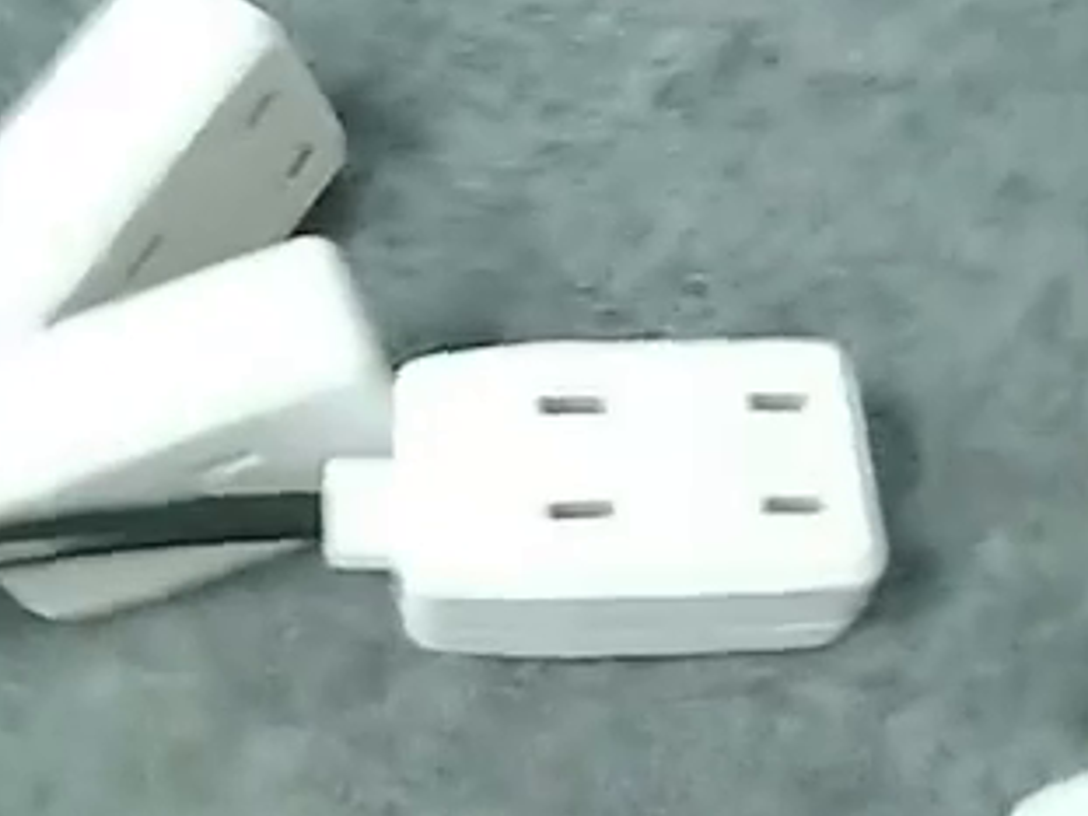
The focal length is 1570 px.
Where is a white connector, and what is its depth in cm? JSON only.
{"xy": [176, 141], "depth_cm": 18.4}
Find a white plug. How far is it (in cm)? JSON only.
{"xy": [575, 495], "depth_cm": 16.5}
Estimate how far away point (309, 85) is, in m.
0.197
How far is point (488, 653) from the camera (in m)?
0.176
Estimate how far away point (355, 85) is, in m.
0.223
